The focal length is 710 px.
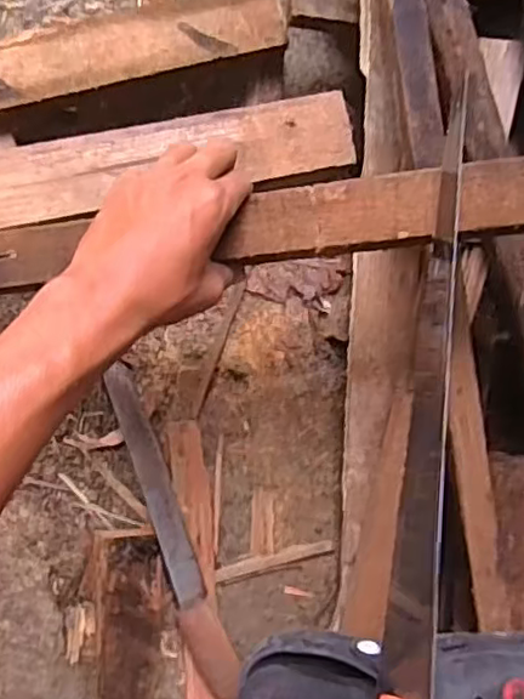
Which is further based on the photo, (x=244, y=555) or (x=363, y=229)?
(x=244, y=555)

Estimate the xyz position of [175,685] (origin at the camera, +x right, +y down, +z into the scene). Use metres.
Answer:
(-0.082, 0.309, 0.646)

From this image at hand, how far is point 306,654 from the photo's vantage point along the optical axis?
1.779 ft

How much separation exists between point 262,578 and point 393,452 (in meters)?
0.188

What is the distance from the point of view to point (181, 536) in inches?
25.44

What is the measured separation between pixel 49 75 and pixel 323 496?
0.447 metres

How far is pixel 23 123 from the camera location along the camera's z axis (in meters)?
0.630

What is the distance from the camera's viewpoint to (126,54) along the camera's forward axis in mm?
597

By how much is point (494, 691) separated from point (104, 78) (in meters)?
0.547

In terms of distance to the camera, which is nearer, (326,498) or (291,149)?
(291,149)

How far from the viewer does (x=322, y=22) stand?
0.606 m

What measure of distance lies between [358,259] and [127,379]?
0.231 meters

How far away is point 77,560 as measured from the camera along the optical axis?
0.643 metres

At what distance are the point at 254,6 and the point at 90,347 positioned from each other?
404mm

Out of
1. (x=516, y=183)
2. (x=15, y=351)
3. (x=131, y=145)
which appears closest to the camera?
(x=15, y=351)

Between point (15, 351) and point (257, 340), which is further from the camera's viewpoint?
point (257, 340)

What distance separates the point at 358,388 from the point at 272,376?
8.8 cm

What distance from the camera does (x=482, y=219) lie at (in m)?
0.417

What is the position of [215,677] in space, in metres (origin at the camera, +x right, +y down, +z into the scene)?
(-0.044, 0.288, 0.622)

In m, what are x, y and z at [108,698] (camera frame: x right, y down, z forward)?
(-0.136, 0.305, 0.605)

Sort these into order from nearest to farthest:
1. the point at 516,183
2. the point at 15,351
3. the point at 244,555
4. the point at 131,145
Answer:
the point at 15,351 → the point at 516,183 → the point at 131,145 → the point at 244,555

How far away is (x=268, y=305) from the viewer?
677 millimetres

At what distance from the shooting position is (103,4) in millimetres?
660
